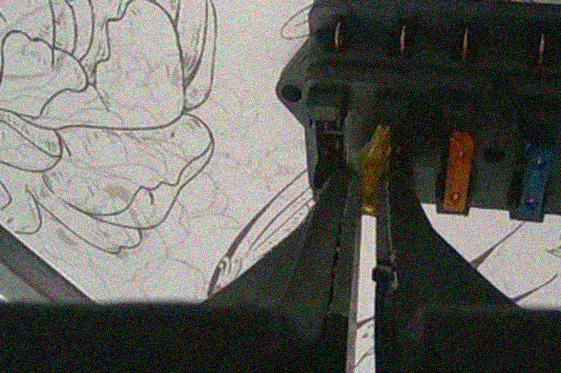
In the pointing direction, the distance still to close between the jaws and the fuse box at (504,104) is 1.3 centimeters.
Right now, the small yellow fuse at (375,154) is 1.2 centimeters from the gripper tips.
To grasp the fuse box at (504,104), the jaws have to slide right.
